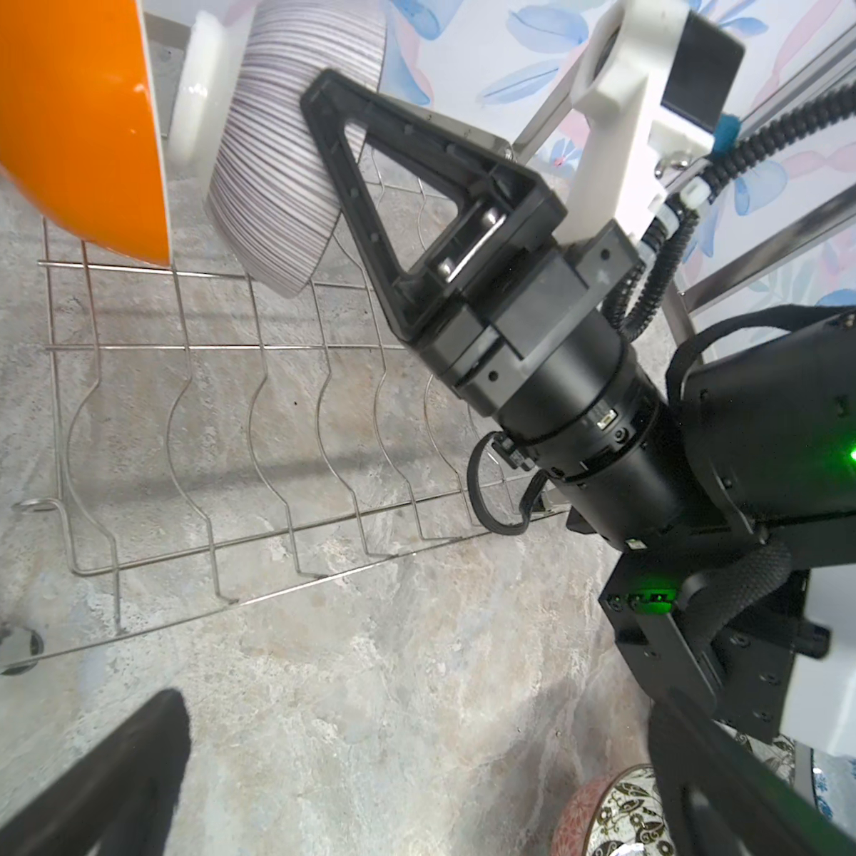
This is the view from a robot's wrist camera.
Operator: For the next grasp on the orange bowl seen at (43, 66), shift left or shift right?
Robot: Left
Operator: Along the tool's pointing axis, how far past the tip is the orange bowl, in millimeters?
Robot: 112mm
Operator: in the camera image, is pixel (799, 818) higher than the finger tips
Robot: No
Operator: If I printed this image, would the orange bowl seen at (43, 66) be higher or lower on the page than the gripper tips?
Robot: Higher
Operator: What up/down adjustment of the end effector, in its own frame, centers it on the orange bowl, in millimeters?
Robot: 116mm up
